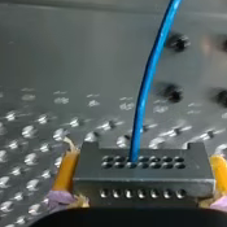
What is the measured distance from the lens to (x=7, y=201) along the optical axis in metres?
0.274

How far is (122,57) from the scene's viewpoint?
8.59 inches

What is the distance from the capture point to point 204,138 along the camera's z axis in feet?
0.756

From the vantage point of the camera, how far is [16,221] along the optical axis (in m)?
0.281

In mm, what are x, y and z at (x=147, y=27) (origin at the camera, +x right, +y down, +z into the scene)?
(18, -46, 209)

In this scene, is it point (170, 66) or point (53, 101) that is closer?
point (170, 66)

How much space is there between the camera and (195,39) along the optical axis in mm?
207

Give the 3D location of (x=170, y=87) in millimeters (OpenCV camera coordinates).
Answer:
(33, -15, 221)

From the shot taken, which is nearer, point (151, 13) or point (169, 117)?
point (151, 13)

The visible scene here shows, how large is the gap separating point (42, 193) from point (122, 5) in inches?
5.39

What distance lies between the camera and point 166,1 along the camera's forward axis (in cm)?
20.1

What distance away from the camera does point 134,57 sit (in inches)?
8.54

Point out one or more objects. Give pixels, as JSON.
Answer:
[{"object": "grey metal connector", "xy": [142, 170]}, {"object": "blue cable", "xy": [152, 72]}]

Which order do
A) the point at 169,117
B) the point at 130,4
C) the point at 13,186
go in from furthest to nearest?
the point at 13,186, the point at 169,117, the point at 130,4

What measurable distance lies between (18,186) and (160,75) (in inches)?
4.86

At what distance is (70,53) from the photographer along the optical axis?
0.222 meters

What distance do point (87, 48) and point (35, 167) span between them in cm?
9.0
